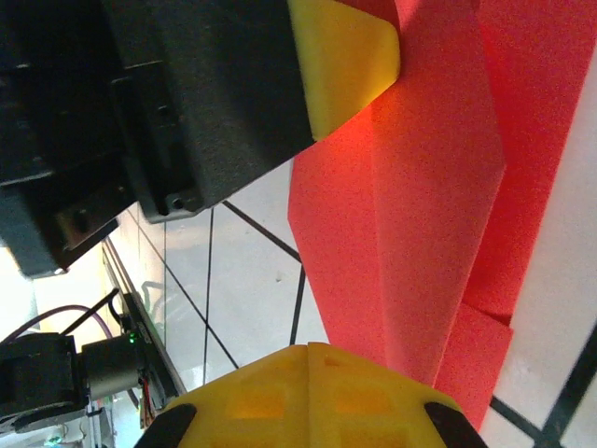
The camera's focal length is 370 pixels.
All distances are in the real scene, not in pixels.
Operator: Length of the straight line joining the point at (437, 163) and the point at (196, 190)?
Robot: 6.9 cm
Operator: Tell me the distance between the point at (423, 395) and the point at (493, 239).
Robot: 4.7 cm
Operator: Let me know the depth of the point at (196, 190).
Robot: 10.6 cm
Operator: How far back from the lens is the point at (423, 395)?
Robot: 6.5 cm
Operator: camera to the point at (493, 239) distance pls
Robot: 9.2 cm
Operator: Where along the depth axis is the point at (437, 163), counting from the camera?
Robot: 10.3 cm
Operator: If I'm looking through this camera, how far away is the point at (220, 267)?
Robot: 23.8 cm
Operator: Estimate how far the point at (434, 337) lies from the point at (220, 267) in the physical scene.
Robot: 15.7 cm
